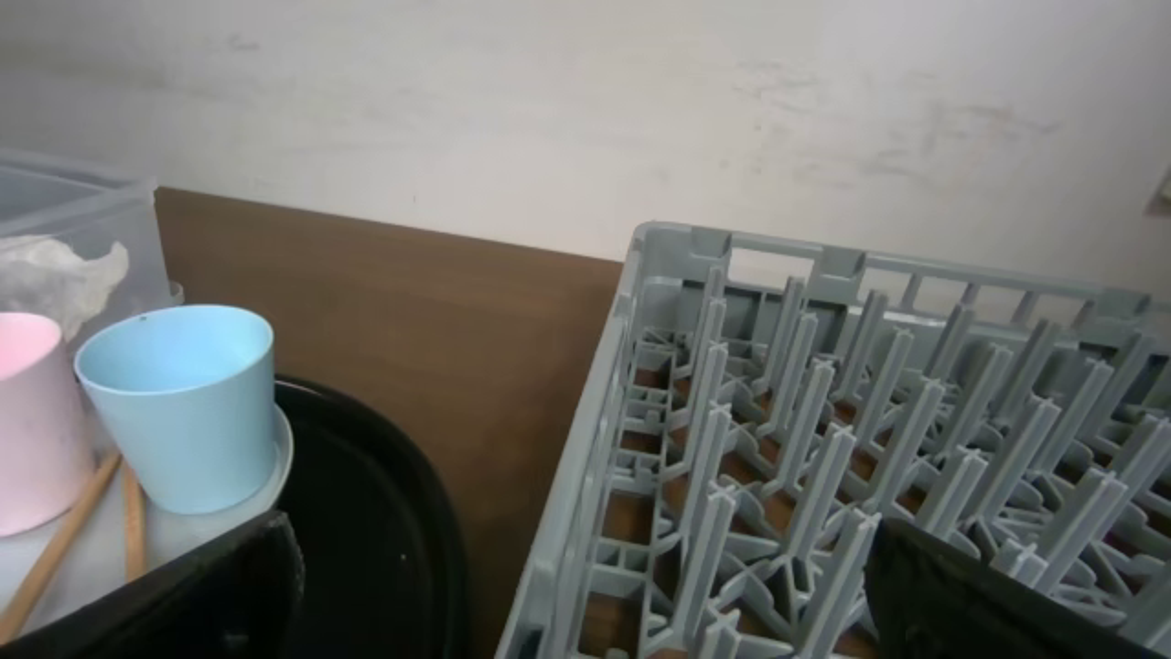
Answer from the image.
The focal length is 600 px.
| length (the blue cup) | 9.9 cm |
